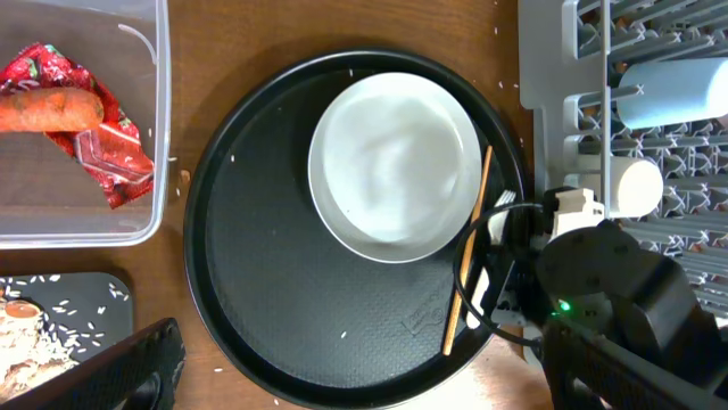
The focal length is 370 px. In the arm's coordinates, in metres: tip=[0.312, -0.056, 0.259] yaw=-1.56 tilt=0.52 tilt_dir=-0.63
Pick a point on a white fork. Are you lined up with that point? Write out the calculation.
White fork: pixel (496, 223)
Spot straight below the gripper: (272, 227)
Offset right in the image ~ 0.248 m
Offset up in the image ~ -0.001 m
Image right, in the arm's axes = (cos(yaw), sin(yaw)) = (cos(-1.56), sin(-1.56)) = (0.011, -1.000)
Image up, in the arm's axes = (-sin(yaw), cos(yaw)) = (1.000, 0.011)
Move = offset right * image right + offset up * image up = 0.248 * (0.011, -1.000) + (-0.001) * (1.000, 0.011) = (0.002, -0.248) m
Target = tip + move = (0.312, -0.056) + (0.002, -0.248) = (0.314, -0.304) m
Distance to move = sqrt(0.002**2 + (-0.248)**2) = 0.248 m
Lined up (within 0.02 m)? 0.248 >= 0.02, so no
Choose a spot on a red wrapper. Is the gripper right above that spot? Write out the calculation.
Red wrapper: pixel (105, 148)
Spot straight below the gripper: (272, 227)
Offset right in the image ~ -0.132 m
Offset up in the image ~ 0.067 m
Image right, in the arm's axes = (cos(yaw), sin(yaw)) = (cos(-1.56), sin(-1.56)) = (0.011, -1.000)
Image up, in the arm's axes = (-sin(yaw), cos(yaw)) = (1.000, 0.011)
Move = offset right * image right + offset up * image up = -0.132 * (0.011, -1.000) + 0.067 * (1.000, 0.011) = (0.066, 0.133) m
Target = tip + move = (0.312, -0.056) + (0.066, 0.133) = (0.378, 0.077) m
Distance to move = sqrt(0.066**2 + 0.133**2) = 0.148 m
Lined up (within 0.02 m)? 0.148 >= 0.02, so no
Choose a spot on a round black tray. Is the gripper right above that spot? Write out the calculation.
Round black tray: pixel (324, 318)
Spot straight below the gripper: (272, 227)
Offset right in the image ~ 0.051 m
Offset up in the image ~ -0.093 m
Image right, in the arm's axes = (cos(yaw), sin(yaw)) = (cos(-1.56), sin(-1.56)) = (0.011, -1.000)
Image up, in the arm's axes = (-sin(yaw), cos(yaw)) = (1.000, 0.011)
Move = offset right * image right + offset up * image up = 0.051 * (0.011, -1.000) + (-0.093) * (1.000, 0.011) = (-0.092, -0.052) m
Target = tip + move = (0.312, -0.056) + (-0.092, -0.052) = (0.220, -0.108) m
Distance to move = sqrt((-0.092)**2 + (-0.052)**2) = 0.106 m
Lined up (within 0.02 m)? 0.106 >= 0.02, so no
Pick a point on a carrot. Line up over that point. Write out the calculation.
Carrot: pixel (47, 109)
Spot straight below the gripper: (272, 227)
Offset right in the image ~ -0.161 m
Offset up in the image ~ 0.092 m
Image right, in the arm's axes = (cos(yaw), sin(yaw)) = (cos(-1.56), sin(-1.56)) = (0.011, -1.000)
Image up, in the arm's axes = (-sin(yaw), cos(yaw)) = (1.000, 0.011)
Move = offset right * image right + offset up * image up = -0.161 * (0.011, -1.000) + 0.092 * (1.000, 0.011) = (0.090, 0.162) m
Target = tip + move = (0.312, -0.056) + (0.090, 0.162) = (0.402, 0.106) m
Distance to move = sqrt(0.090**2 + 0.162**2) = 0.185 m
Lined up before moving (within 0.02 m)? 0.185 >= 0.02, so no
